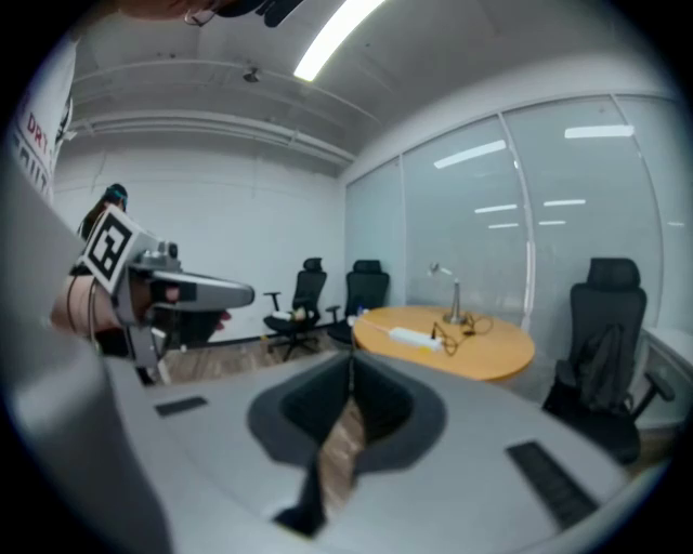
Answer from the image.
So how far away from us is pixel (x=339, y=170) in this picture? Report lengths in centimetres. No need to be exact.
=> 263 cm
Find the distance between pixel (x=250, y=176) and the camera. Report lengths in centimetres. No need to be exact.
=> 187 cm
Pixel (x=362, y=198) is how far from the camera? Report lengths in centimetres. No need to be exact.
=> 219 cm
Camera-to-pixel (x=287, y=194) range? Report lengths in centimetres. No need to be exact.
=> 218 cm
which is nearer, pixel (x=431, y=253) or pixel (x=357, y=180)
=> Pixel (x=431, y=253)
